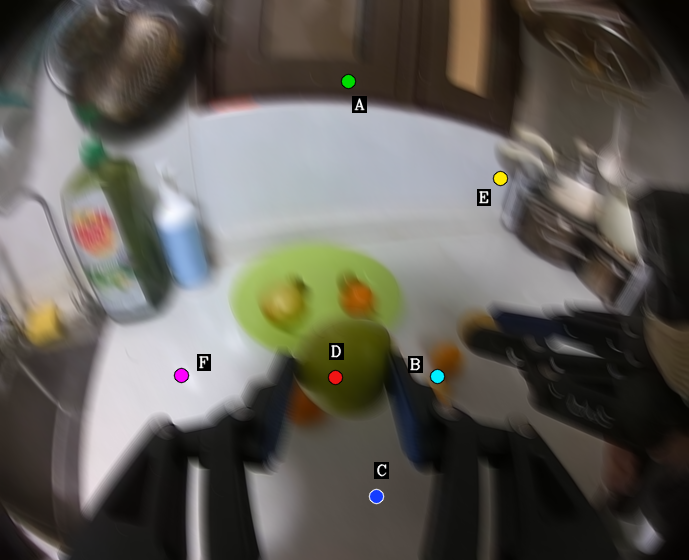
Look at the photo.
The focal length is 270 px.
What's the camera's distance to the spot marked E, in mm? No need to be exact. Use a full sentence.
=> The scene depth at the spot marked E is 533 mm.
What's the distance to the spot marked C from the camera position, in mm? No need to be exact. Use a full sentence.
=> Relative to the camera, the spot marked C sits at a depth of 167 mm.
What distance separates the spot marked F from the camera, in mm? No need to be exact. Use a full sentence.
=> The z-distance from the camera to the spot marked F is 243 mm.
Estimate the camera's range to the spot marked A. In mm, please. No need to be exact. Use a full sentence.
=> The z-distance from the camera to the spot marked A is 364 mm.
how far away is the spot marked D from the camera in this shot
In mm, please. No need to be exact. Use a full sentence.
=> Seen from the camera, the spot marked D lies at a depth of 101 mm.
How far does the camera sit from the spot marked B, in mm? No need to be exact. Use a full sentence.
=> The scene depth at the spot marked B is 242 mm.
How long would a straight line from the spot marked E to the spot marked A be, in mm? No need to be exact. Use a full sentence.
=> The spot marked E and the spot marked A are 433 mm apart.
